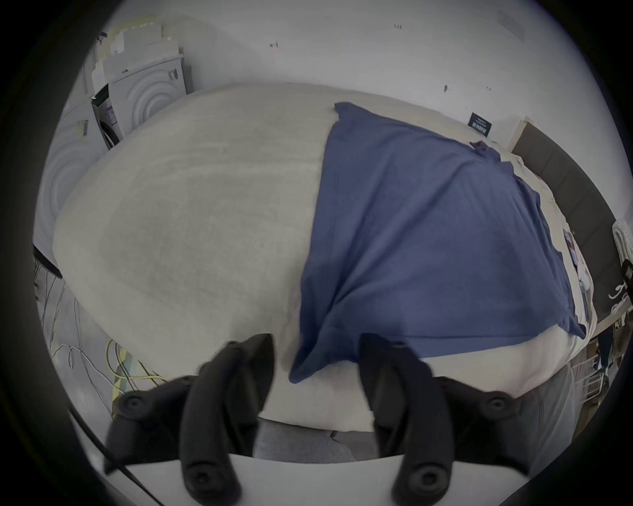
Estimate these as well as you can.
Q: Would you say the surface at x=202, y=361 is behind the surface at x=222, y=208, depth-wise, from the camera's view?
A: no
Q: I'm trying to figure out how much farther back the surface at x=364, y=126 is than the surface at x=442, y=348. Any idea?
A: I'd say 18 centimeters.
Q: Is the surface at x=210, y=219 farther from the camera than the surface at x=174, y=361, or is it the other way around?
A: The surface at x=210, y=219 is deeper.
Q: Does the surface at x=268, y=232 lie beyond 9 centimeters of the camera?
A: yes
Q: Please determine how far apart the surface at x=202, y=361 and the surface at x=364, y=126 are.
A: I'd say 42 centimeters.
